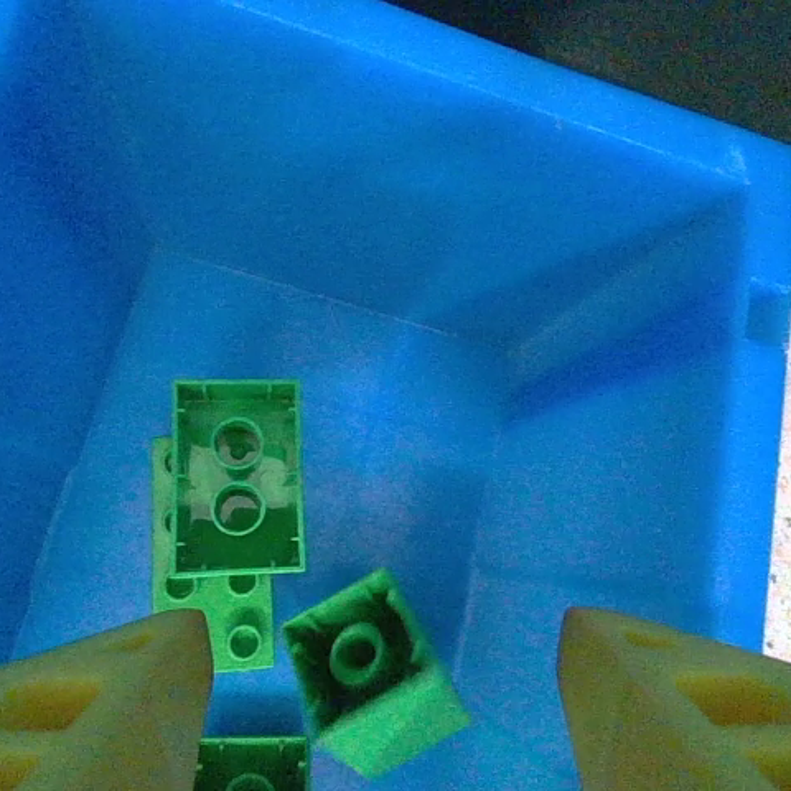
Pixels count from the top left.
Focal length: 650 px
Q: If the green lego at pixel (378, 691) were pulled directly toward the green brick at pixel (234, 602), would it move to the left or right in the image?
A: left
Q: Would the claim 'the green brick at pixel (234, 602) sits to the left of the green lego at pixel (378, 691) from the camera's view' be accurate?
A: yes
